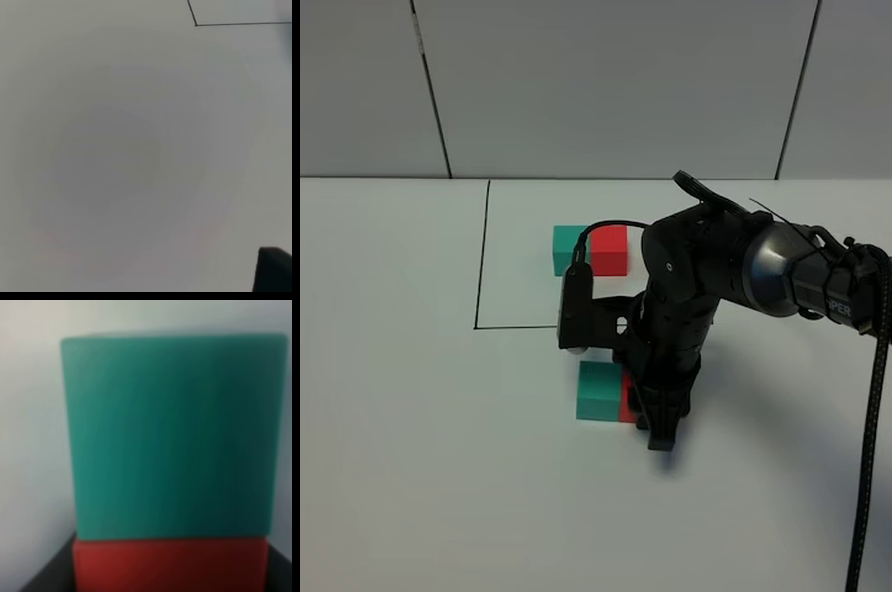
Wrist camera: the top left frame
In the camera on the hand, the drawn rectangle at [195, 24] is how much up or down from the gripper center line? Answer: up: 6.3 centimeters
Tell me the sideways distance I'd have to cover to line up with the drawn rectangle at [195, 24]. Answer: right: 12.1 centimeters
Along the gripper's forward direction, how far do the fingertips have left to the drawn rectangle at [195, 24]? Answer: about 41.2 centimeters
